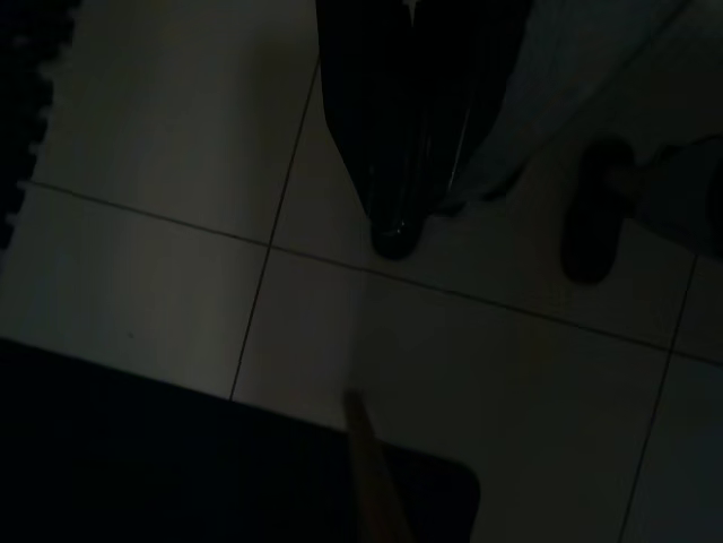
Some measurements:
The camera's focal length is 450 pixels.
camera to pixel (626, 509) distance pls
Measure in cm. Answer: 66.3 cm.
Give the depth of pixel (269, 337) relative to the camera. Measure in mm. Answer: 691 mm.
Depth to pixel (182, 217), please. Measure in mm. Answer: 700 mm.
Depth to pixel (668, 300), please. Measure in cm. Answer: 65.3 cm.
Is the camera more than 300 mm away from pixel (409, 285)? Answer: Yes.
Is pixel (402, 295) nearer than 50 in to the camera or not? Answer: Yes.
